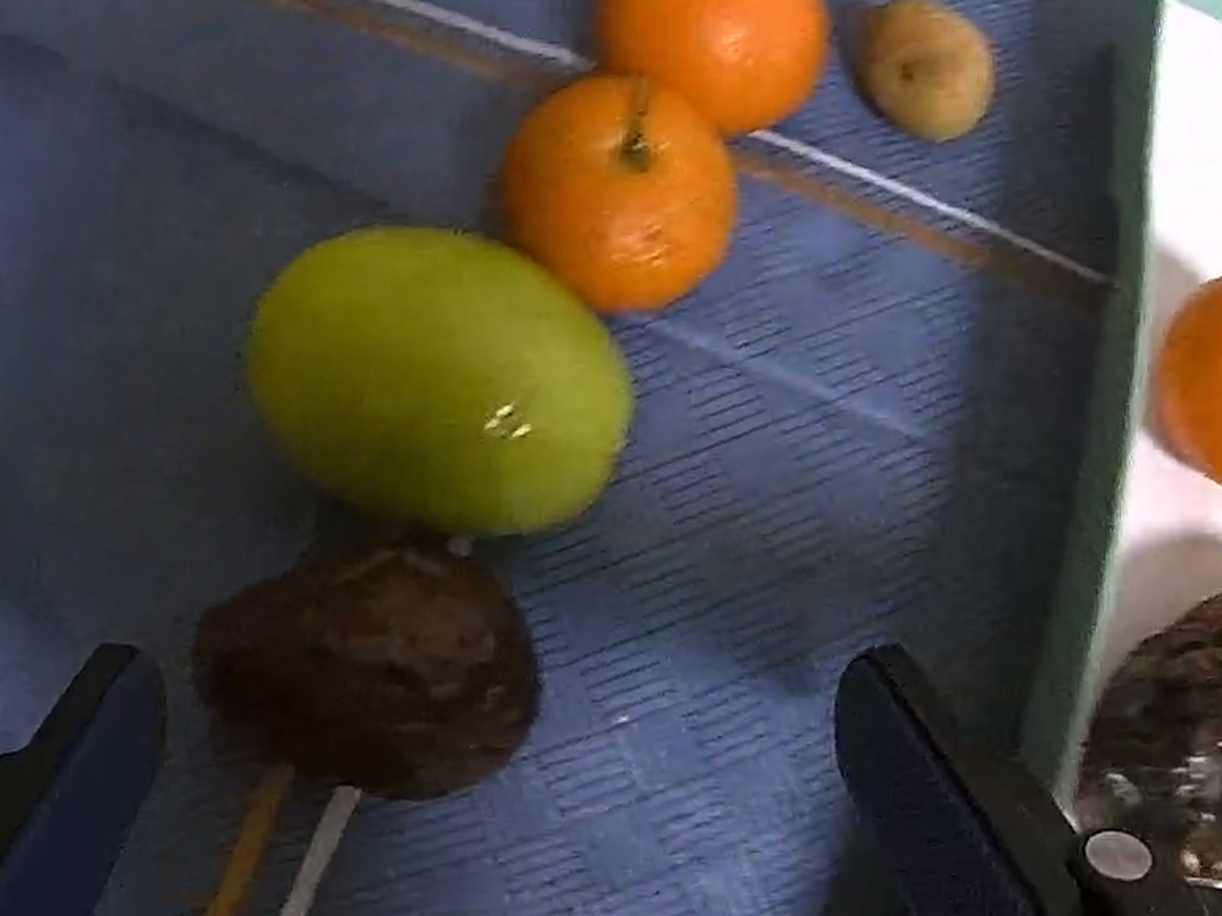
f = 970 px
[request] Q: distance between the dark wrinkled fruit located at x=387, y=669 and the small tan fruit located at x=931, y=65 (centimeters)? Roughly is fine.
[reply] 13 cm
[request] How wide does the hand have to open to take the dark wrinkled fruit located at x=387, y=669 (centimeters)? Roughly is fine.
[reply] 3 cm
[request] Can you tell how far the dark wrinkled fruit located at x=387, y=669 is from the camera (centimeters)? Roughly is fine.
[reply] 11 cm
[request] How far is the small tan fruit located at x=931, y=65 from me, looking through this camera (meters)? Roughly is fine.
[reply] 0.15 m
